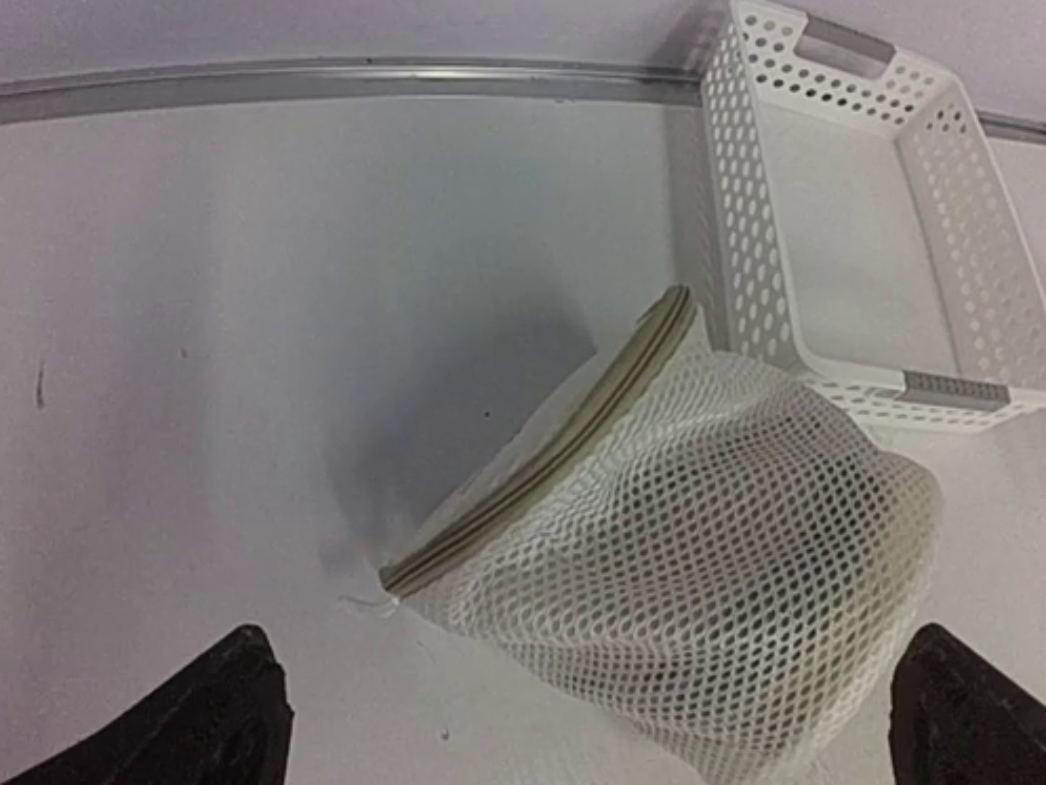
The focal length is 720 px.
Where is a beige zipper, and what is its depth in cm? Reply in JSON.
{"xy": [664, 327], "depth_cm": 22.3}
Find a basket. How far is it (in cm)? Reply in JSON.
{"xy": [863, 264], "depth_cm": 48.5}
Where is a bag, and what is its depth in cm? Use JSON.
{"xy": [691, 544], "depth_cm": 22.1}
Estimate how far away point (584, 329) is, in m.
0.395
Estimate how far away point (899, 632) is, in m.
0.200
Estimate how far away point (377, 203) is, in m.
0.397
